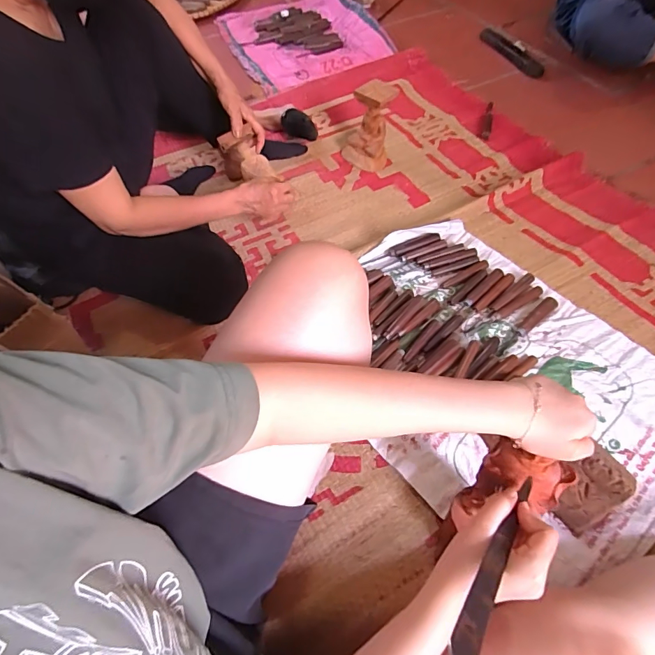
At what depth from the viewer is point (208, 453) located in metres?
0.280

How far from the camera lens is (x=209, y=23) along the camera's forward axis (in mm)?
1542

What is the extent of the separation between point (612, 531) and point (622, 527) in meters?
0.014

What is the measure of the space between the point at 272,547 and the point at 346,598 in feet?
0.740

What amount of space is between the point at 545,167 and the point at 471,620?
100.5cm

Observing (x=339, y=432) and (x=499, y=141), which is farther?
(x=499, y=141)

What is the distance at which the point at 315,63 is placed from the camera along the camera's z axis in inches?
52.51

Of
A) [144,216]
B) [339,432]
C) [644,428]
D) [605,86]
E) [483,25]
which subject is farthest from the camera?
[483,25]

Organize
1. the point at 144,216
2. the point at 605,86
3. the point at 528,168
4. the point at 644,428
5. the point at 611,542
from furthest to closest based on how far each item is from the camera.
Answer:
the point at 605,86
the point at 528,168
the point at 144,216
the point at 644,428
the point at 611,542

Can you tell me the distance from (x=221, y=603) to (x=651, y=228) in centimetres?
105.4

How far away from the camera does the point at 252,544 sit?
0.394 m

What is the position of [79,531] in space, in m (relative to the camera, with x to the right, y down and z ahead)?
(-0.137, 0.113, 0.232)

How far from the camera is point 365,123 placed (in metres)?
1.022

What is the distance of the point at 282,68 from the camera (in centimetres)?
133.8

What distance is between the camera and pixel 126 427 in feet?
0.813

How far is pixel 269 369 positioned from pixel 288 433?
5.2cm

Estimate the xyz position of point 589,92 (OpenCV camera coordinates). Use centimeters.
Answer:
(76.1, -68.3, 117.7)

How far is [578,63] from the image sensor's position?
124.0 cm

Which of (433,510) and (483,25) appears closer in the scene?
(433,510)

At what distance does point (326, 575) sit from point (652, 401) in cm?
58.3

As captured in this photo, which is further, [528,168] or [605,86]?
[605,86]

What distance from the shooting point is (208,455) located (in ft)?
0.919

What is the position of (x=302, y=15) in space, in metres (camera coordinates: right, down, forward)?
(-0.094, -1.180, 1.516)
